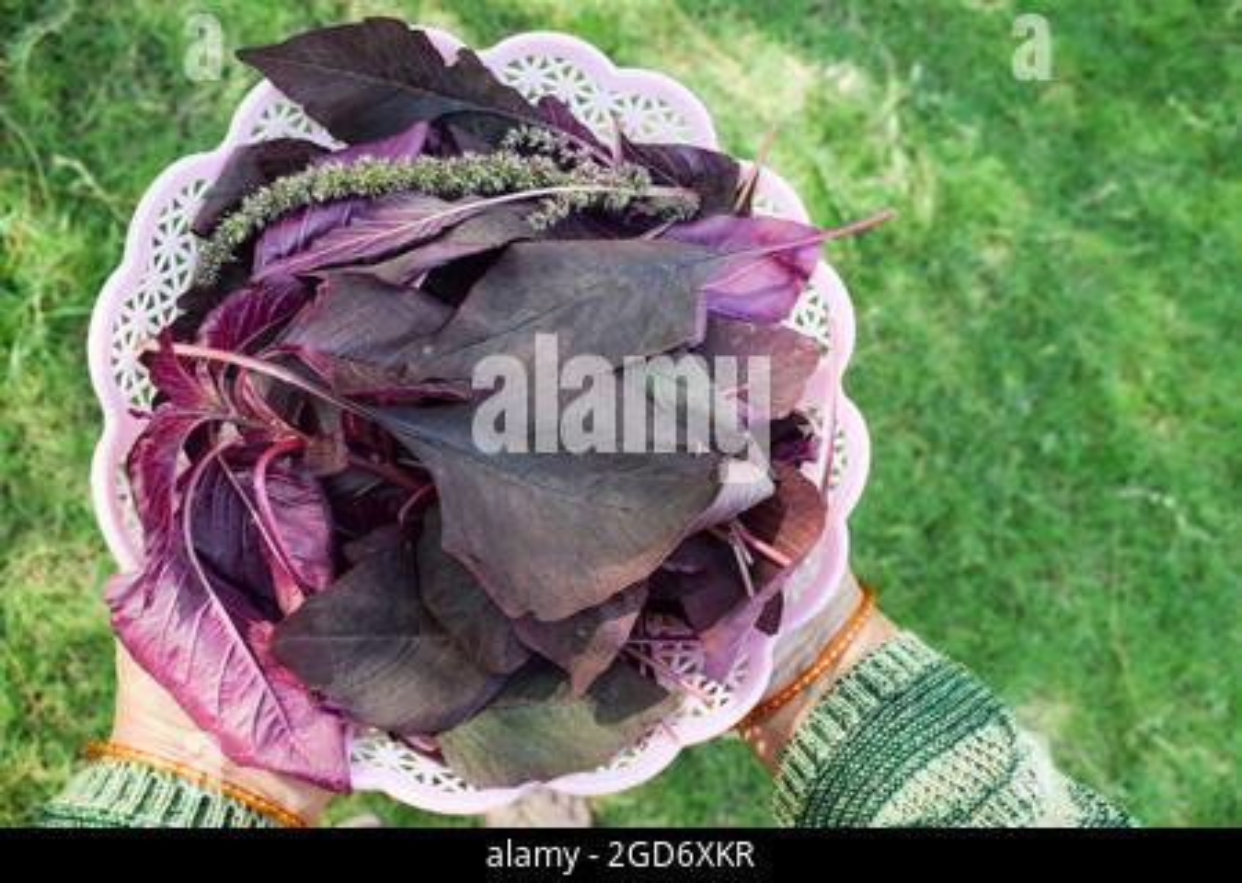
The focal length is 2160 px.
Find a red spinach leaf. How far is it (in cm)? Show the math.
Location: (553, 727)
Opposite edges: (445, 757), (672, 696)
Size in pixels = sqrt((672 - 445)^2 + (757 - 696)^2) = 235 px
Real size ≈ 7.5 cm
Distance = focal length * real size / size in pixels = 2160 * 7.5 / 235 = 68.9 cm
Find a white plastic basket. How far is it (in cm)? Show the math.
Location: (597, 108)
Opposite edges: (150, 191), (823, 594)
Size in pixels = sqrt((823 - 150)^2 + (594 - 191)^2) = 784 px
Real size ≈ 26.9 cm
Distance = focal length * real size / size in pixels = 2160 * 26.9 / 784 = 74.1 cm
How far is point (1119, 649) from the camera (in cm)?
100.2
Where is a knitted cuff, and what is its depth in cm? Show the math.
Location: (142, 801)
Opposite edges: (48, 804), (271, 823)
Size in pixels = sqrt((271 - 48)^2 + (823 - 804)^2) = 224 px
Real size ≈ 7.7 cm
Distance = focal length * real size / size in pixels = 2160 * 7.7 / 224 = 74.2 cm
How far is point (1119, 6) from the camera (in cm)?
101.9
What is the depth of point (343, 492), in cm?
68.8
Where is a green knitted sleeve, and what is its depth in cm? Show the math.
Location: (923, 754)
Opposite edges: (796, 735), (1130, 820)
Size in pixels = sqrt((1130 - 796)^2 + (820 - 735)^2) = 345 px
Real size ≈ 12.4 cm
Distance = focal length * real size / size in pixels = 2160 * 12.4 / 345 = 77.6 cm
